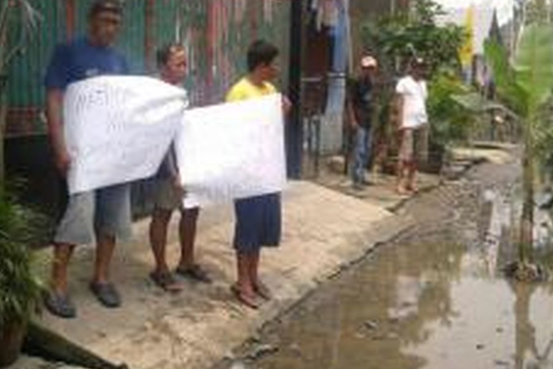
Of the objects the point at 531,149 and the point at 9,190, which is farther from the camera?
the point at 531,149

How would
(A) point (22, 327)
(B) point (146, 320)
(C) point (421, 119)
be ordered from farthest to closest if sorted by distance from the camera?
(C) point (421, 119) → (B) point (146, 320) → (A) point (22, 327)

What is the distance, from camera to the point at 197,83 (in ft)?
32.0

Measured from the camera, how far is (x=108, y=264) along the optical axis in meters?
6.44

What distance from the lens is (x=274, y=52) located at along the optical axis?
689 centimetres

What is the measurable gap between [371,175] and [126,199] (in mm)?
8577

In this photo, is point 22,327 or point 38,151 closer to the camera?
point 22,327

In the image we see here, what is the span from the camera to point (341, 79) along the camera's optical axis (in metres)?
15.8

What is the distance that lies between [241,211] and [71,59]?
161cm

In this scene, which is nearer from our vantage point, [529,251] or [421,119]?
[529,251]

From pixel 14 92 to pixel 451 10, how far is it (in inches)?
779

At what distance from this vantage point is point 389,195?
13024mm

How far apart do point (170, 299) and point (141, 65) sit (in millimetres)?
2588

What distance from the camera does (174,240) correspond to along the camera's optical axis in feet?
26.5

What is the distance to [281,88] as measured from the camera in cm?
1203

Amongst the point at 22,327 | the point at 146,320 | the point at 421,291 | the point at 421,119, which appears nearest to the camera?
the point at 22,327

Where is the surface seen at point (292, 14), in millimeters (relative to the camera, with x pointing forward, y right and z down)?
(11896, 189, -1973)

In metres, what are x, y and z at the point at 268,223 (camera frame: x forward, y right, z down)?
(7.06, -0.06, 0.27)

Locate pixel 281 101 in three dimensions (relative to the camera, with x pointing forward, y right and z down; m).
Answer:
(7.12, 0.03, -0.58)

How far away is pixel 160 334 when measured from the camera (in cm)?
624

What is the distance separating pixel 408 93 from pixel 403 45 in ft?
8.50

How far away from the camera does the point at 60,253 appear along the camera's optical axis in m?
6.14

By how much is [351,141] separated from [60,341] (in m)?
8.36
